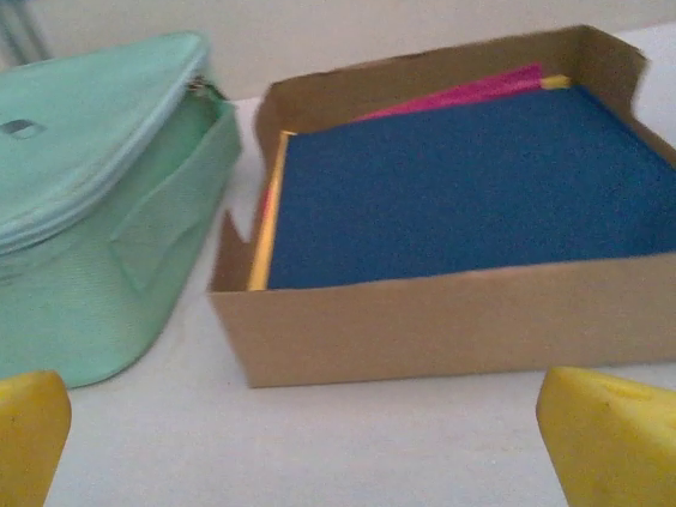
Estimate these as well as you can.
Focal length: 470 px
(1) How do I get my jaws over to the bag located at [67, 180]? Need all three directions.
Solution: 3.8 inches left, 0.1 inches up and 4.5 inches forward from the fingertips.
(2) how far forward along the approach axis is the cardboard tray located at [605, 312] relative to the finger tips
Solution: That'd be 2.3 inches.
(3) Measure the sideways offset of the cardboard tray from the jaws.
Solution: Something like 4.0 inches right.
